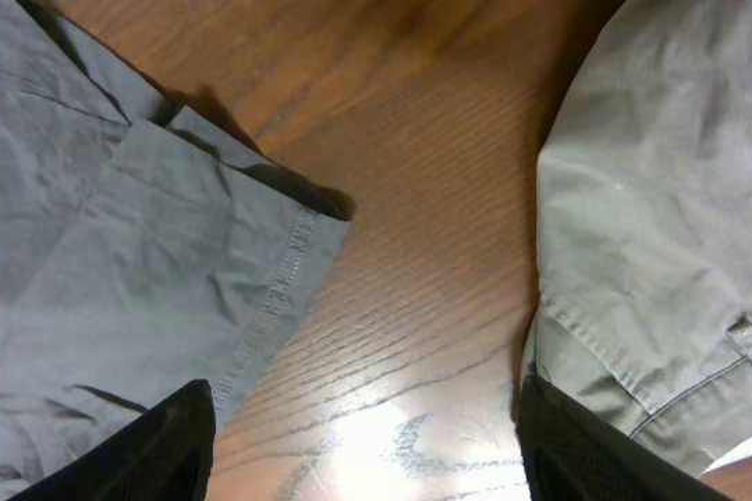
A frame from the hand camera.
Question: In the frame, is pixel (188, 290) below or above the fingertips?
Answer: above

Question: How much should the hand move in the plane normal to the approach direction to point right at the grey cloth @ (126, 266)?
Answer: left: 15.3 centimetres, down: 5.9 centimetres

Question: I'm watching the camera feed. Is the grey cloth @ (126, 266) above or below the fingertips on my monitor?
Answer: above

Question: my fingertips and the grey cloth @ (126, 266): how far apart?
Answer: 24.7 centimetres

